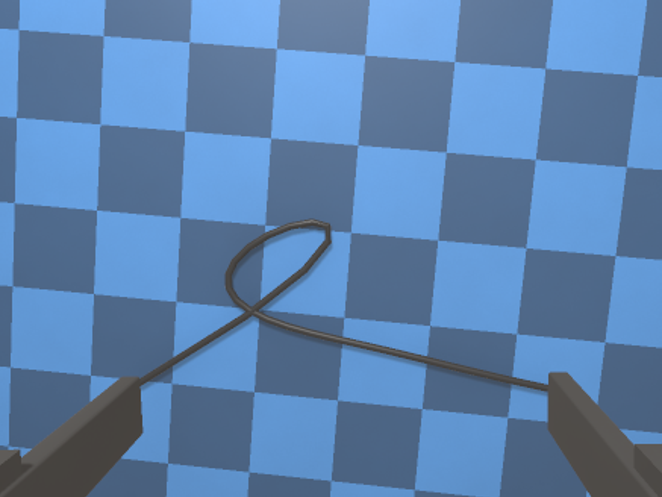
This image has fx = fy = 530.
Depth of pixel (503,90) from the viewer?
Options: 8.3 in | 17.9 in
8.3 in
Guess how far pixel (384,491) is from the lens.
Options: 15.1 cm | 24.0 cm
24.0 cm
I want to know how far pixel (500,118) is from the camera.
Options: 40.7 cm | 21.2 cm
21.2 cm
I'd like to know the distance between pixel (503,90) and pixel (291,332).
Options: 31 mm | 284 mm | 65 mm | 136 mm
136 mm
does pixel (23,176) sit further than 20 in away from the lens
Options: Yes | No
No
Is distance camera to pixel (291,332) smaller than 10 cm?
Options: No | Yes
No
